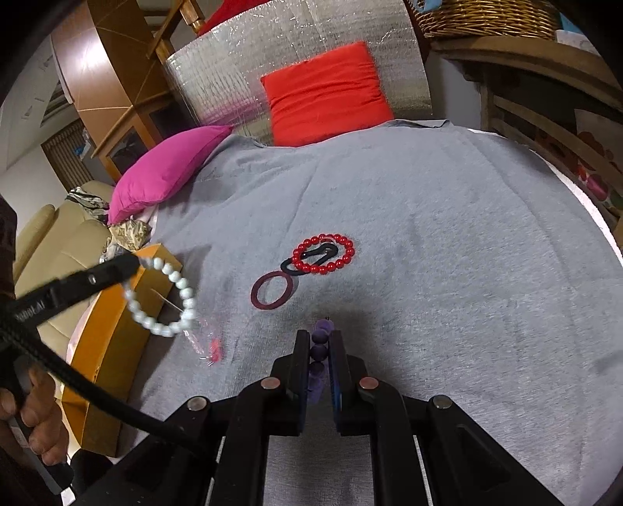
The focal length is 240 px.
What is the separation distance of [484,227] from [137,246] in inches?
34.06

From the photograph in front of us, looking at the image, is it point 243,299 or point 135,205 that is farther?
point 135,205

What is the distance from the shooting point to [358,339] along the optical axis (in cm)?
19.7

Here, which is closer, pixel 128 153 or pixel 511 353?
pixel 511 353

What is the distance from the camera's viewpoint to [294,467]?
0.461 ft

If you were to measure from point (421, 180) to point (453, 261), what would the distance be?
161 millimetres

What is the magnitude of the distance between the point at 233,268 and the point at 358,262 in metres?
0.172

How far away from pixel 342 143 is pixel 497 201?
0.390 metres

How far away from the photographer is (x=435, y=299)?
195 millimetres

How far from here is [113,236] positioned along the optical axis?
23.73 inches

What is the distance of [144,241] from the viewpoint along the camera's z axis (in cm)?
64.0

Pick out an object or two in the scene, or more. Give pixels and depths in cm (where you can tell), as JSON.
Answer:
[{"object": "red bead bracelet", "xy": [322, 253]}, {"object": "white bead bracelet", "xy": [166, 295]}, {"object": "grey blanket", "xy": [447, 241], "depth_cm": 22.9}, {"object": "dark maroon bangle", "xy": [271, 291]}, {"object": "orange box", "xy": [101, 350]}, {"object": "purple bead bracelet", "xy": [319, 350]}]

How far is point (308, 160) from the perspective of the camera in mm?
491

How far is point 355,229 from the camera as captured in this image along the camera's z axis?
284 mm

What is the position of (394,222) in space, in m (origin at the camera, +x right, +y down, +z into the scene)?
(0.094, -0.062, 0.271)

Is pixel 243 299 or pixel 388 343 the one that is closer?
pixel 388 343

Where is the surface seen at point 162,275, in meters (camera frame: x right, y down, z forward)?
(-0.253, 0.001, 0.337)

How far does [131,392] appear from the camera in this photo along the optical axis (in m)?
0.242
